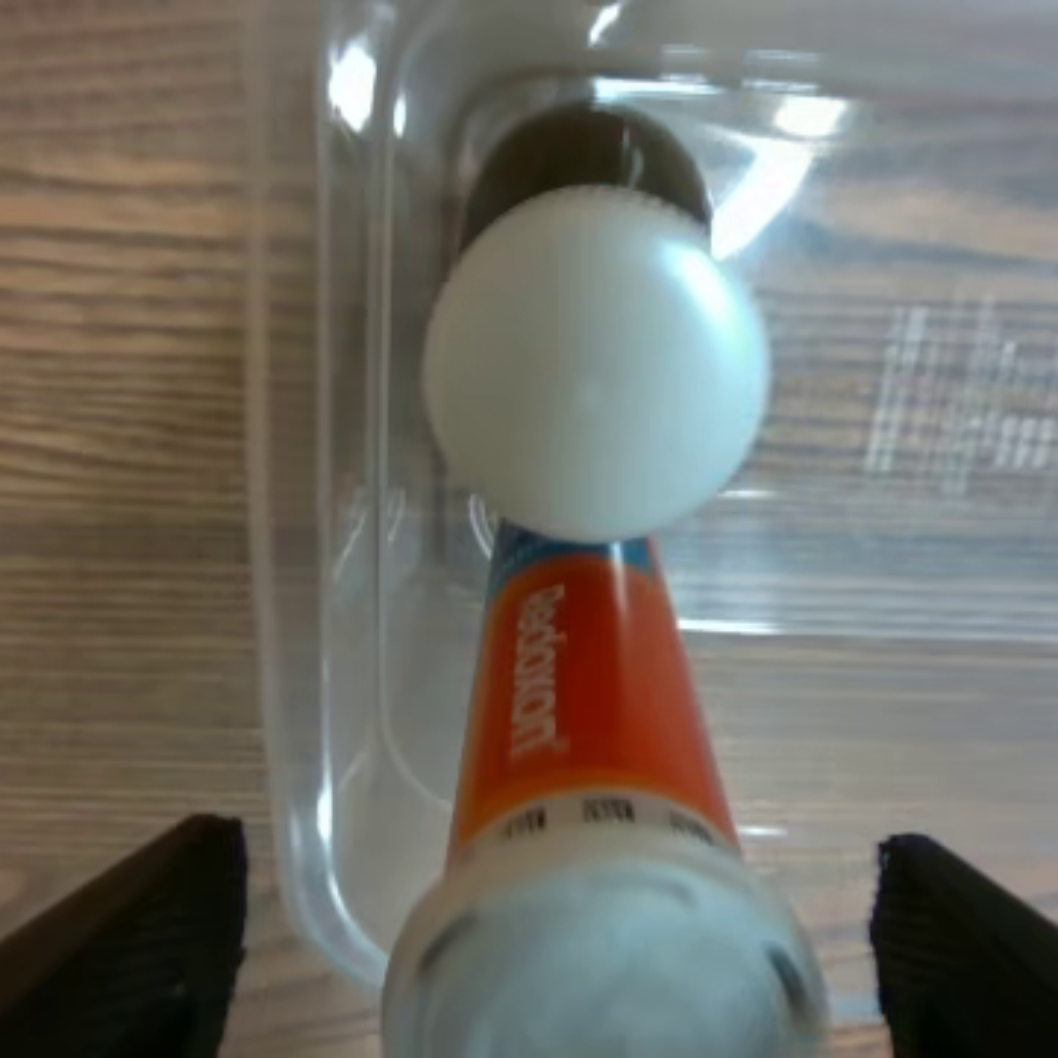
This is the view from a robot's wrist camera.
Measure the width of the white cap seen at column 595, row 362 from the image.
Options: 3.3 inches | 1.9 inches | 1.1 inches
=> 1.1 inches
